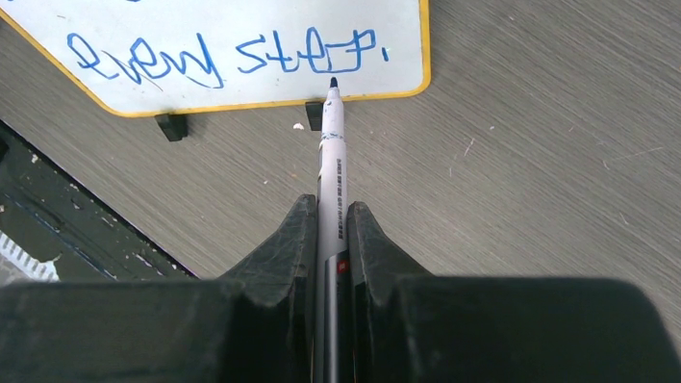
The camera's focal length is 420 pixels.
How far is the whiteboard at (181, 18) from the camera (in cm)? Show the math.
Physical size ≈ 30.1 cm
Edges: (4, 18), (427, 18)
Size in pixels = 427 − 4 = 423 px
Depth = focal length × physical size / size in pixels = 420 × 30.1 / 423 = 29.9 cm
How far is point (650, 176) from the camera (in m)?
0.335
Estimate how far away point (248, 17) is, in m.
0.283
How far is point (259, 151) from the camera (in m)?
0.398
